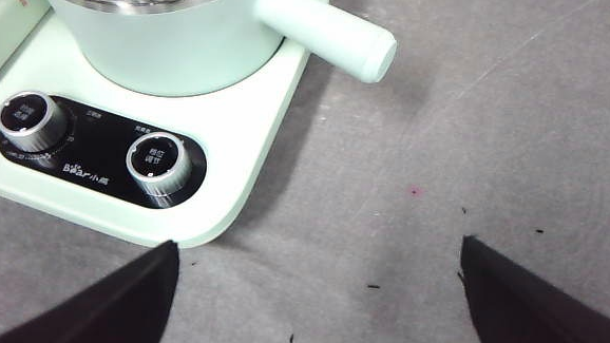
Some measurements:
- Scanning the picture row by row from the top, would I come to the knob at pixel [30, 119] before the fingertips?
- yes
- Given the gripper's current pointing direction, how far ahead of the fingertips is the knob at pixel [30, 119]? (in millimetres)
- 163mm
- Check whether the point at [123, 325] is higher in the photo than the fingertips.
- no
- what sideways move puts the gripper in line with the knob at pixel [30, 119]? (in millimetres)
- left: 171mm
